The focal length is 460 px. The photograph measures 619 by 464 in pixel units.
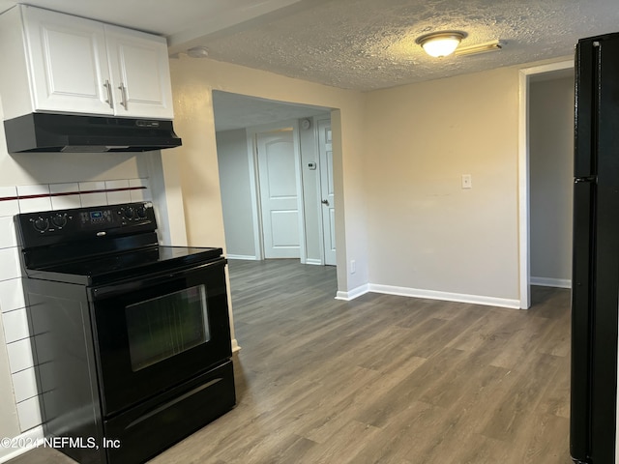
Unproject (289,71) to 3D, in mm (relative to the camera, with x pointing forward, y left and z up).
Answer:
(3539, 151, 1227)

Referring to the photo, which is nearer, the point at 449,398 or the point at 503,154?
the point at 449,398

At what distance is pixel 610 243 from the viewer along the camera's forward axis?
1.52 m

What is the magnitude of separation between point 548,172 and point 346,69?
240cm

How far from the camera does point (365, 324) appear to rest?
3840 millimetres

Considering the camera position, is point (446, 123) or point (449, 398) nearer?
point (449, 398)

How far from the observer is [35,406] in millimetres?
2336

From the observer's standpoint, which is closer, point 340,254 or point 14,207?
point 14,207

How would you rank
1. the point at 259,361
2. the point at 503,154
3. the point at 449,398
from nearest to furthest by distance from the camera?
the point at 449,398 → the point at 259,361 → the point at 503,154

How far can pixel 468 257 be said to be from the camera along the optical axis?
4250 mm

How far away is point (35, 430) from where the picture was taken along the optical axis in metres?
2.33

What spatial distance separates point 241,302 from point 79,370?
2.72 meters

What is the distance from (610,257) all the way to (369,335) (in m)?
2.23

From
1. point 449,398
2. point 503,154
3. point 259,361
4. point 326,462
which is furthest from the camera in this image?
point 503,154

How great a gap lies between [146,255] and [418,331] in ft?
7.21

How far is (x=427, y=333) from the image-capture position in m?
3.57

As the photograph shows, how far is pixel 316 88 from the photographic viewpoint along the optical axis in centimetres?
404

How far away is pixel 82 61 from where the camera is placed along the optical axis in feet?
7.03

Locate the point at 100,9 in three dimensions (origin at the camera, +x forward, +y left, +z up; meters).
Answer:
(2.08, 0.94, 1.00)

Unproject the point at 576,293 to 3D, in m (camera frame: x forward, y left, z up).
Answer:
(1.63, -0.94, -0.22)

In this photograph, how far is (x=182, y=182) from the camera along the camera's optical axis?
300cm

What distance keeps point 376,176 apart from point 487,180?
3.56 ft

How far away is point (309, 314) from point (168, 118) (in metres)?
2.29
